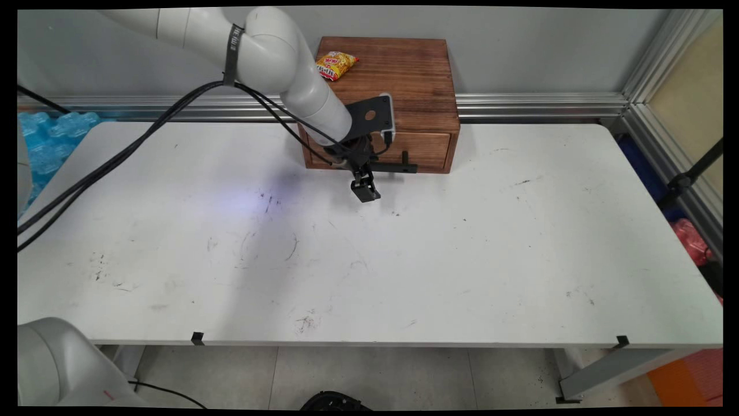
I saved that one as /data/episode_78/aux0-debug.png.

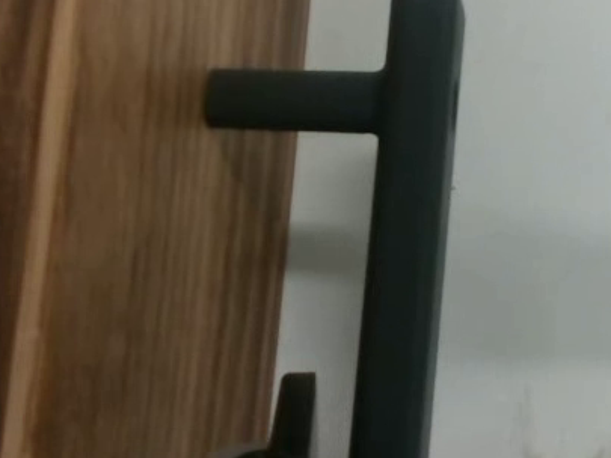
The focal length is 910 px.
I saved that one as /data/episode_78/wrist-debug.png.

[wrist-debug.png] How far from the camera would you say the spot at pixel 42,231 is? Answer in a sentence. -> The spot at pixel 42,231 appears at a camera distance of 155 mm.
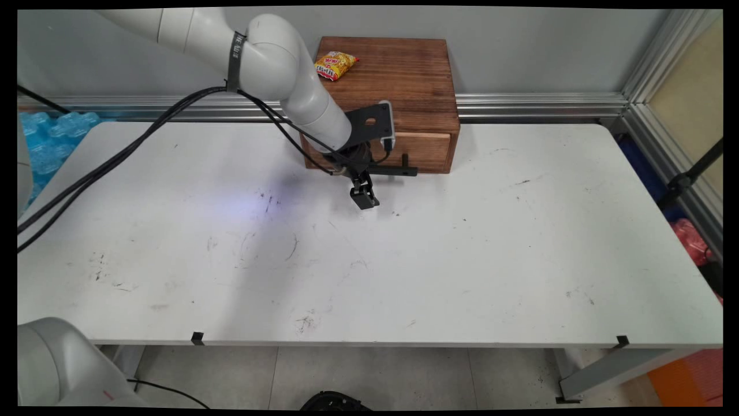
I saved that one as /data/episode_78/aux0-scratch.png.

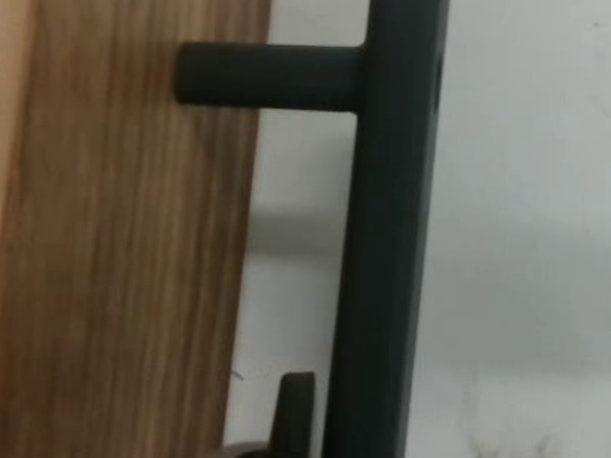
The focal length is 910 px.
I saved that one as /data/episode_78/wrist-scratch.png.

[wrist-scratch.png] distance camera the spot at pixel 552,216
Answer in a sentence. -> Along the camera's viewing axis, the spot at pixel 552,216 is 238 mm out.
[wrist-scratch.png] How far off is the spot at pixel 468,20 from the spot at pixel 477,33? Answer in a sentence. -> From the spot at pixel 477,33 to the spot at pixel 468,20 it is 5 mm.
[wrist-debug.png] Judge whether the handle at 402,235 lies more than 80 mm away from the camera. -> yep
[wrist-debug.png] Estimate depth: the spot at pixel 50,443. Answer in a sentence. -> The distance from the camera to the spot at pixel 50,443 is 160 mm.
